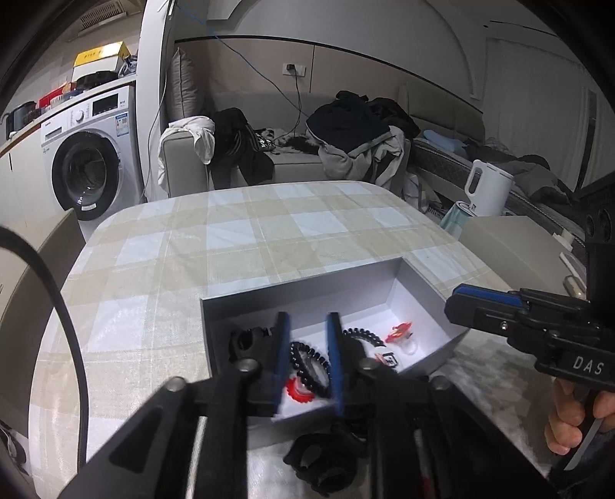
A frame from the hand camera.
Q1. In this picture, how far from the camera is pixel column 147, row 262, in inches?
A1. 10.7

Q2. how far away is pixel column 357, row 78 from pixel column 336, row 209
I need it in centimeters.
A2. 182.4

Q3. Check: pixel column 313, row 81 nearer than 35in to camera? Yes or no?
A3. no

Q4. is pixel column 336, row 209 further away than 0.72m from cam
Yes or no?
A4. no

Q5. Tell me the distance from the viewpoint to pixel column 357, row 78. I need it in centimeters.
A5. 150.2

